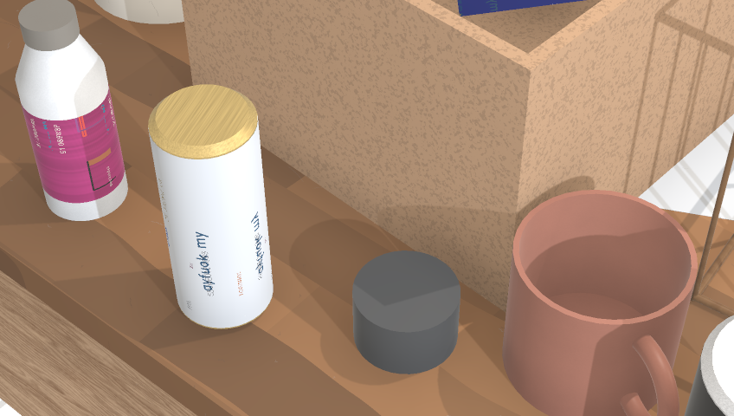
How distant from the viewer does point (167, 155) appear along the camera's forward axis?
62.0 centimetres

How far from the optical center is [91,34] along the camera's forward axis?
893 millimetres

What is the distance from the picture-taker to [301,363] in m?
0.692

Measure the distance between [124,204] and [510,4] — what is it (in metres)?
0.267

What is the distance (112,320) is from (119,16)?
0.901ft

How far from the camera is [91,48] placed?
71.5 cm

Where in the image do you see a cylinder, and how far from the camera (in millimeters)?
(406, 311), 671 millimeters

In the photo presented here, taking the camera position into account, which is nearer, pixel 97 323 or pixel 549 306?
pixel 549 306

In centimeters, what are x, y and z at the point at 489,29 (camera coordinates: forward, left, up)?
(88.8, -8.3, 12.1)

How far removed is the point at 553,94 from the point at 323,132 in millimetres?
172

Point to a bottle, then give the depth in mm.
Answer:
(69, 114), 710 mm

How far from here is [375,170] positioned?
0.733 m

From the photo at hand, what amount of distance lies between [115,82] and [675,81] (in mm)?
361

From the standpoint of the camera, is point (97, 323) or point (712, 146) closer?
point (97, 323)

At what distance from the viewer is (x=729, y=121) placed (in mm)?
824

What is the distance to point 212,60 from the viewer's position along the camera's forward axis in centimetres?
79.9

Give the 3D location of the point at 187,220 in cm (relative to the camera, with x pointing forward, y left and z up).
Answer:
(64.7, 8.9, -0.6)

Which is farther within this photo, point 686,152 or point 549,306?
point 686,152

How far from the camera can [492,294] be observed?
71.5cm
